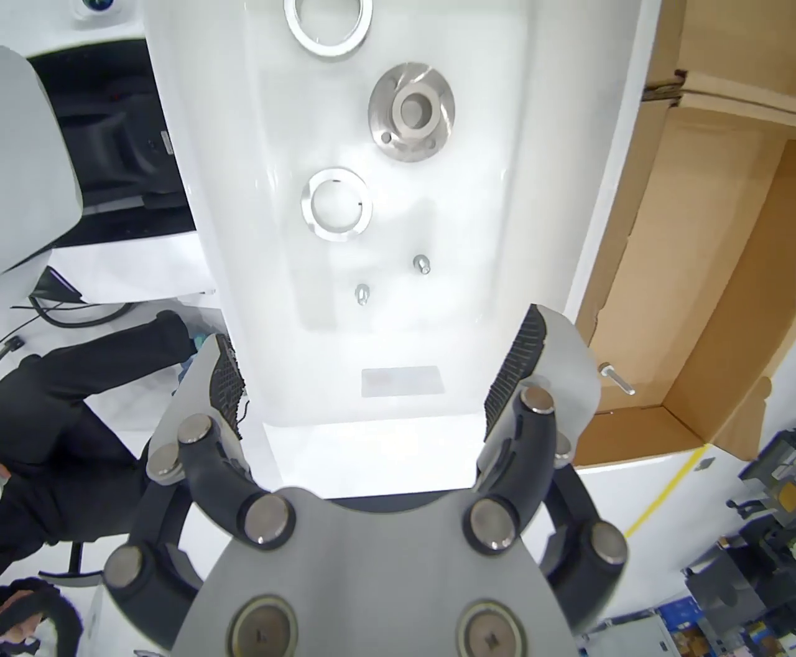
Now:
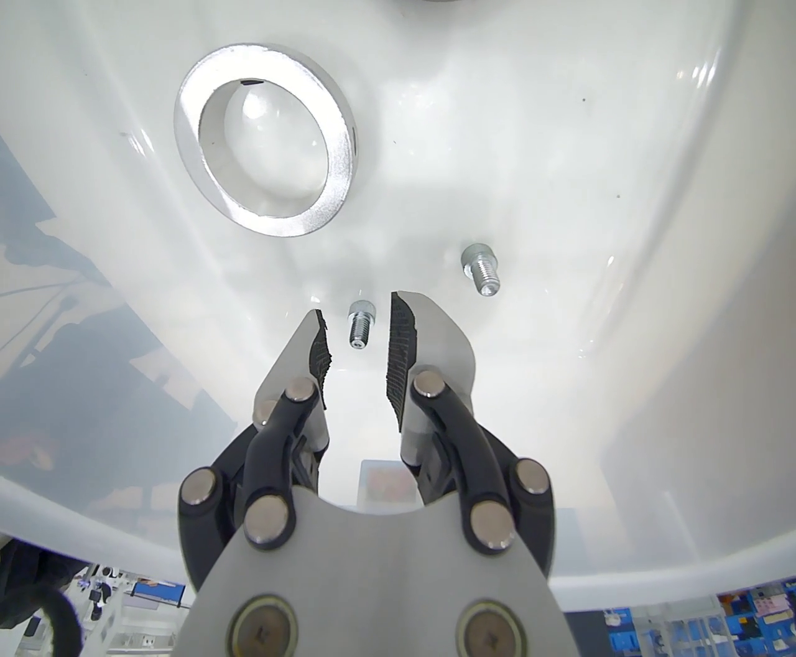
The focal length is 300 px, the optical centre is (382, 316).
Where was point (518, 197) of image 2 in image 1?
[437, 232]
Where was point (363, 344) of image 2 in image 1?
[364, 304]
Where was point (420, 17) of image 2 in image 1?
[399, 166]
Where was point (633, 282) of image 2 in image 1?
[495, 275]
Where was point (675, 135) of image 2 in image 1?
[495, 208]
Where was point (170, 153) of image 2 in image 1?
[285, 203]
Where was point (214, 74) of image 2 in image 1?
[323, 177]
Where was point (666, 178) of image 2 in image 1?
[496, 225]
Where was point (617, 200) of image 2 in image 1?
[478, 234]
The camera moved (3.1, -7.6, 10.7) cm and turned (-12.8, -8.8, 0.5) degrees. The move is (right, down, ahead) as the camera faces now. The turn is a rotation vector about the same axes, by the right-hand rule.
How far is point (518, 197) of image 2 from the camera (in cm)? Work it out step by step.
Match in image 1: (437, 232)
Lens distortion: small
Corrected for the turn = (437, 232) rotated by (12.8, 8.8, -0.5) degrees = (493, 147)
Disparity in y = 147 − 197 = -50 px
Pixels from centre = 147 − 316 = -169 px
Depth = (focal length × move down − pixels from centre × move ahead) / disparity = (300 × (-7.6) − (-169) × 10.7) / (-50) = (-2280 − (-1808.3)) / (-50) = -471.7 / (-50) = 9.4 cm
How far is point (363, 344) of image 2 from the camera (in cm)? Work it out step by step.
Match in image 1: (364, 304)
Lens distortion: small
Corrected for the turn = (364, 304) rotated by (12.8, 8.8, -0.5) degrees = (410, 235)
Disparity in y = 235 − 344 = -109 px
Pixels from centre = 235 − 316 = -81 px
Depth = (focal length × move down − pixels from centre × move ahead) / disparity = (300 × (-7.6) − (-81) × 10.7) / (-109) = (-2280 − (-866.7)) / (-109) = -1413.3 / (-109) = 13.0 cm
